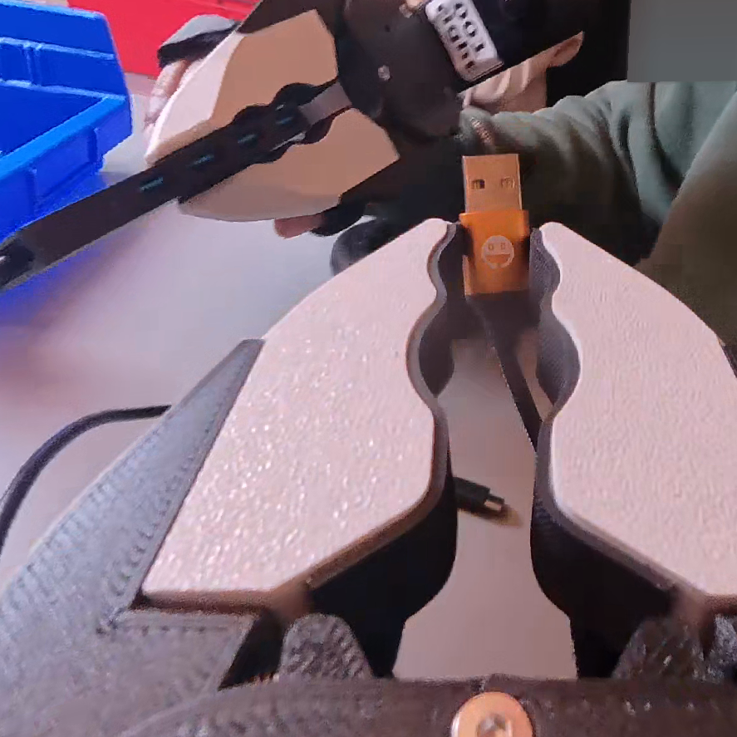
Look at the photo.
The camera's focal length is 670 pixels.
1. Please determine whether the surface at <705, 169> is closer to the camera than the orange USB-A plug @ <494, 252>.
No
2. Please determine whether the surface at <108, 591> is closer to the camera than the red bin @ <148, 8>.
Yes
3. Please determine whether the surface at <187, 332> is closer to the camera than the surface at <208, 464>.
No
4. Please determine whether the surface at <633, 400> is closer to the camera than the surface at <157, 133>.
Yes
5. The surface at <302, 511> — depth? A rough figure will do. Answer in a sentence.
In this image, the depth of the surface at <302, 511> is roughly 0.08 meters.
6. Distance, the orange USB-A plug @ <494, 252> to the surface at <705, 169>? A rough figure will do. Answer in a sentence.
A straight line from the orange USB-A plug @ <494, 252> to the surface at <705, 169> would be 0.24 meters long.
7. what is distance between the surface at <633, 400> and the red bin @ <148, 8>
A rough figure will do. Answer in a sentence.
From the surface at <633, 400> to the red bin @ <148, 8> it is 0.88 meters.
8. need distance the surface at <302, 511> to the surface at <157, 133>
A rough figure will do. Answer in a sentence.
The actual distance between the surface at <302, 511> and the surface at <157, 133> is close to 0.17 meters.
